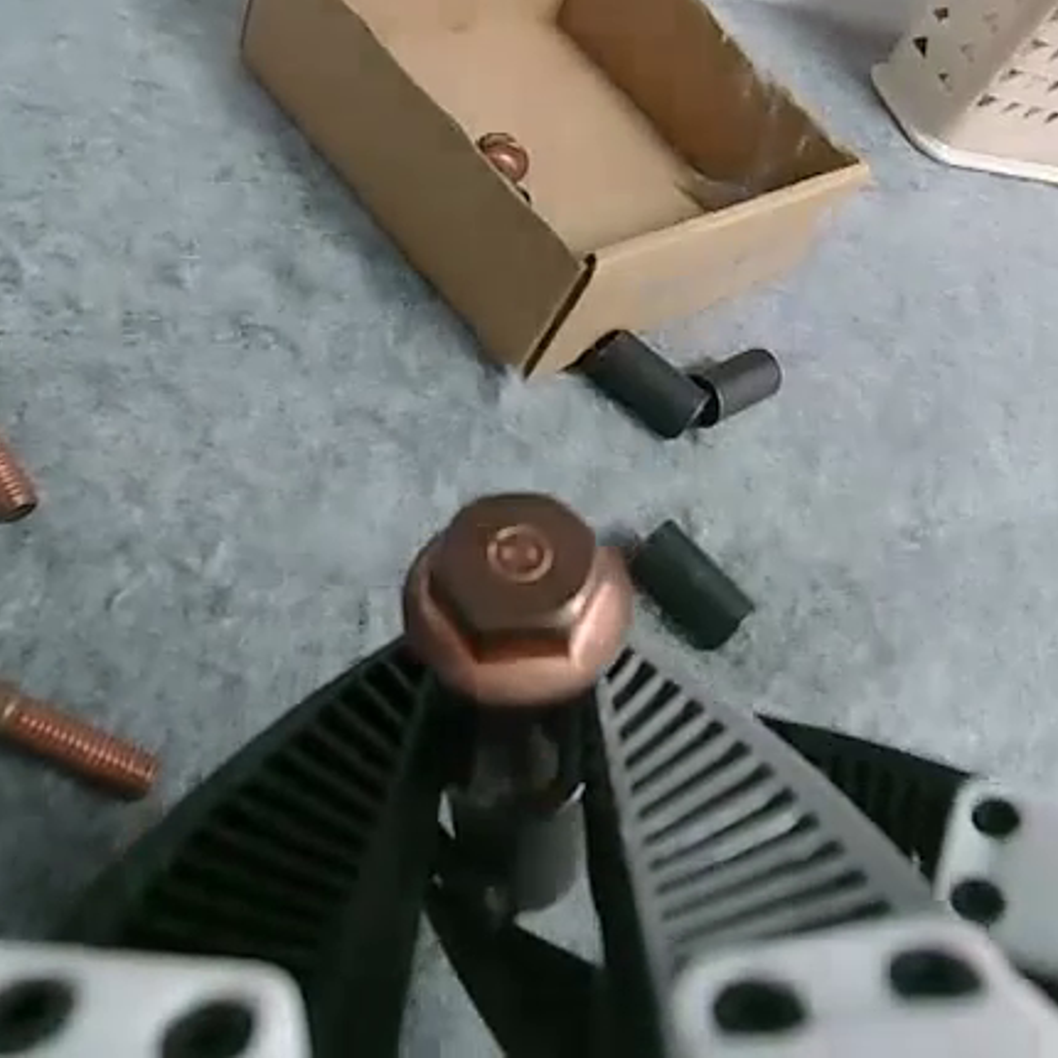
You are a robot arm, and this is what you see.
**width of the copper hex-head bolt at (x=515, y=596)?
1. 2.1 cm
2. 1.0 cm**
1

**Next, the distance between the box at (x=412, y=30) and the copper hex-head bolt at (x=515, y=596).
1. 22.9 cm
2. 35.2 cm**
2

